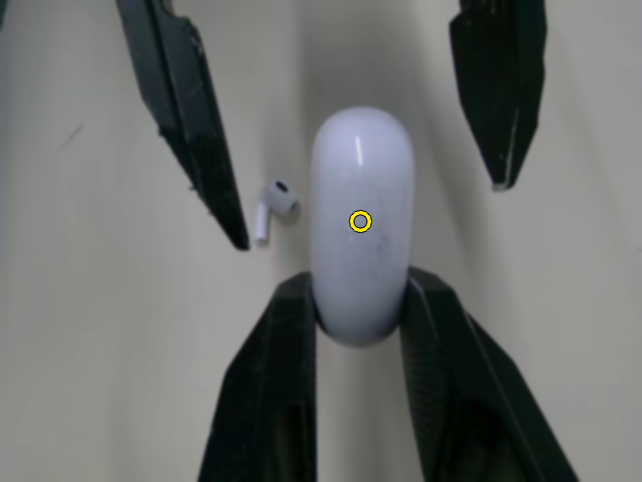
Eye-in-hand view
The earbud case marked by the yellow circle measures 2.0cm across.
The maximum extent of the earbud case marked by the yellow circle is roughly 5.0cm.
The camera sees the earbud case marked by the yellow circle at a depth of 7.6cm.
